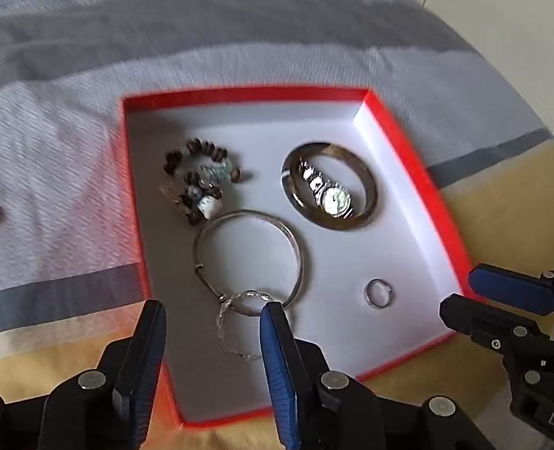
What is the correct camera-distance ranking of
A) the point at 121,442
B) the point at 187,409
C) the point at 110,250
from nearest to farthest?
the point at 121,442, the point at 187,409, the point at 110,250

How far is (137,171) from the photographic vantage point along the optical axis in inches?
8.78

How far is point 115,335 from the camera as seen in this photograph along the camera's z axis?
171 mm

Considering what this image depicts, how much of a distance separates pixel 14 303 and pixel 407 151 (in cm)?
28.5

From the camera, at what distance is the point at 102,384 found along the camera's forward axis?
0.241 feet

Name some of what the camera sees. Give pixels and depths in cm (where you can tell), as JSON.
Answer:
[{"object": "thin silver bangle", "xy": [252, 256]}, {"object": "beaded bracelet", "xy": [200, 180]}, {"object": "watch", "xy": [331, 187], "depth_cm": 26.3}, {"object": "red box", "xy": [416, 165], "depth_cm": 26.2}]

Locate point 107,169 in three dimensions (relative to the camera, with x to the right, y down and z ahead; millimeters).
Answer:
(-112, -37, 222)

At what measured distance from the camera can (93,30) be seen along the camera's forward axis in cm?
29.3

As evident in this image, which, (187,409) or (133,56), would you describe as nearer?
(187,409)

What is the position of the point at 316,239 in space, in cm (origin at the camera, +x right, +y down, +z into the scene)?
(2.7, 1.0, 24.5)

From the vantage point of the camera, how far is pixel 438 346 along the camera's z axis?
0.223 m

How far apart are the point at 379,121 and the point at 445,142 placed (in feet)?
0.358

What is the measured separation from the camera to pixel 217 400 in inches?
6.85

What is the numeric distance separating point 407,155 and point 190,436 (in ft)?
0.789

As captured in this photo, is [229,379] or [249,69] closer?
[229,379]

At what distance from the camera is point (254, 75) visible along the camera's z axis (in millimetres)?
308

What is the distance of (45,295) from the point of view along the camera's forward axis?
16.5 centimetres

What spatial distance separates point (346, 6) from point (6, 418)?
595 millimetres
